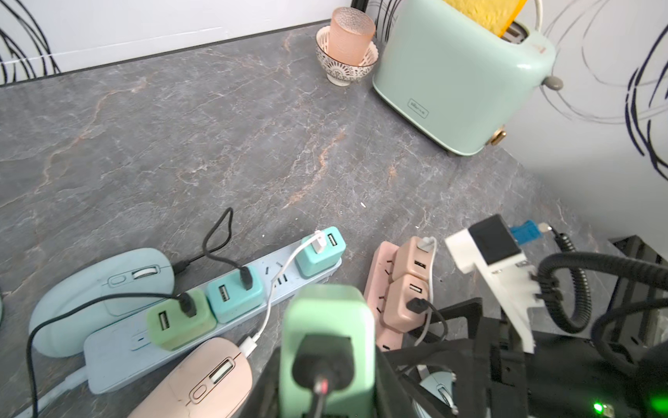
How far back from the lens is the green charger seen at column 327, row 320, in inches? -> 2.9 inches or so.
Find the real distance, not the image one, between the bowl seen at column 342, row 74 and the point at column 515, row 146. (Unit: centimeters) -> Just about 39.2 centimeters.
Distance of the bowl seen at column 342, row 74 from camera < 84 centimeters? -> Yep.
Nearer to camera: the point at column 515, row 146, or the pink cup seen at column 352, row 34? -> the pink cup seen at column 352, row 34
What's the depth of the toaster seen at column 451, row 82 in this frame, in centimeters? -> 39.3 centimeters.
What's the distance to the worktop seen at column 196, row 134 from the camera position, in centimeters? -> About 35.8 centimeters.
